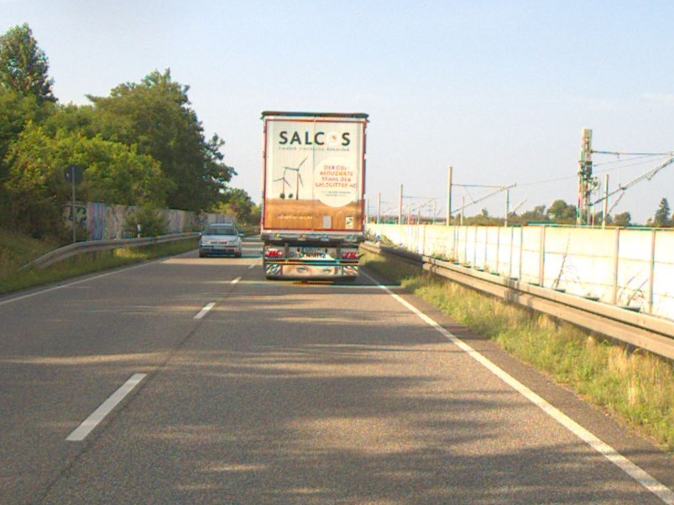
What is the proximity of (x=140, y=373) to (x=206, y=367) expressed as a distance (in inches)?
38.5

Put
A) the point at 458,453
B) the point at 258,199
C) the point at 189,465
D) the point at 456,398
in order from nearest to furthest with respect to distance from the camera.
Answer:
the point at 189,465 < the point at 458,453 < the point at 456,398 < the point at 258,199

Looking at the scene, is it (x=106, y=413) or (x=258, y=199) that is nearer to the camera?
(x=106, y=413)

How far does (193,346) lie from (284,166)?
53.3ft

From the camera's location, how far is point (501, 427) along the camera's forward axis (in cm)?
1041

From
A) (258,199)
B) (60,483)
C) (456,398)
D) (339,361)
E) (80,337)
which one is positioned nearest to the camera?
(60,483)

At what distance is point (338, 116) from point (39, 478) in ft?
81.4

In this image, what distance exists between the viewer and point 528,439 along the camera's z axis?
985 centimetres

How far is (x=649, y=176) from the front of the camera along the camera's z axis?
188 ft

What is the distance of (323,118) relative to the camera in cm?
3240

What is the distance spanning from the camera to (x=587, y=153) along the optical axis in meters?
57.2

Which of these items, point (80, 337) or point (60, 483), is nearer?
point (60, 483)

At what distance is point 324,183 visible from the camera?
32399 mm

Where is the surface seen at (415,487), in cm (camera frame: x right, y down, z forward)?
(45, 131, 791)

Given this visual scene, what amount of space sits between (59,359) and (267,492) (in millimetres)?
7691

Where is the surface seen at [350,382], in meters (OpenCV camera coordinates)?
(0.13, 1.19, 13.07)

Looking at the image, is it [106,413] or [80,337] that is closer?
[106,413]

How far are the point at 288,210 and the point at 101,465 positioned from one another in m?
24.1

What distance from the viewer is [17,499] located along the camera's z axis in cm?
749

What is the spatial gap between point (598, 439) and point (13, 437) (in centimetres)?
419

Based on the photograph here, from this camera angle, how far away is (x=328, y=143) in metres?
32.4

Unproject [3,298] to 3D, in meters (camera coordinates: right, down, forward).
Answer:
(-6.32, 0.82, 25.78)

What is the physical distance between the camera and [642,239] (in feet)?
153
